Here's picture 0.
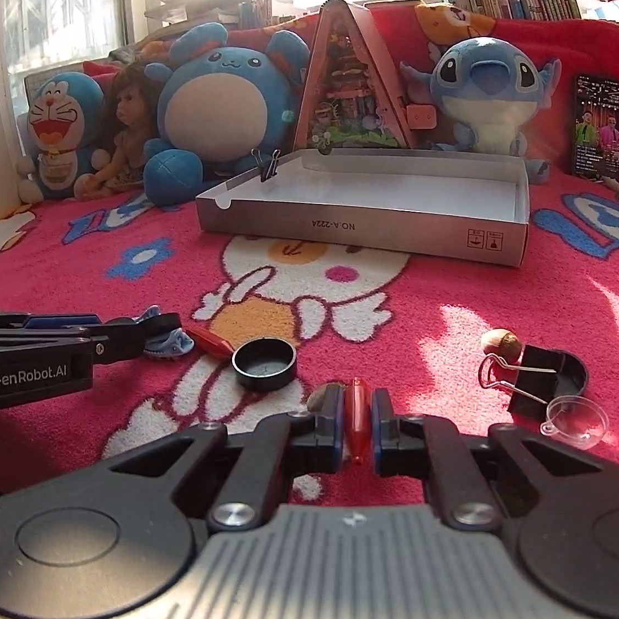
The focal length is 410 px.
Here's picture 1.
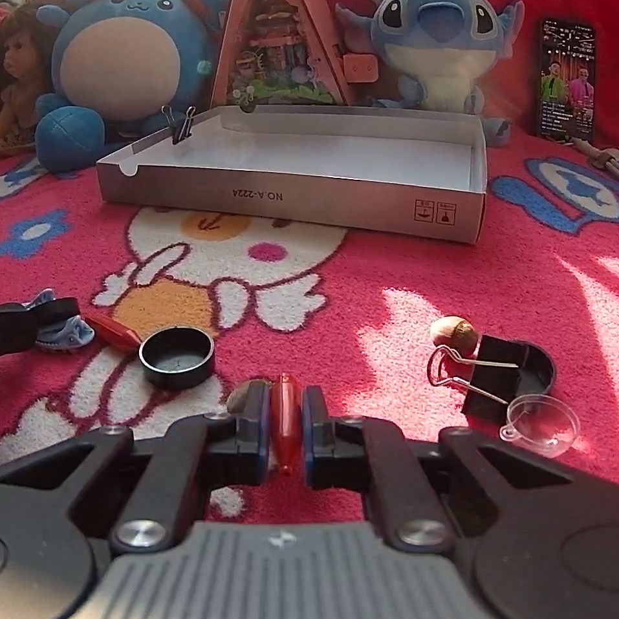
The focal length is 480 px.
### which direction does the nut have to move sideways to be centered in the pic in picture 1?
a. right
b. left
b

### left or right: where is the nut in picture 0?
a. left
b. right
b

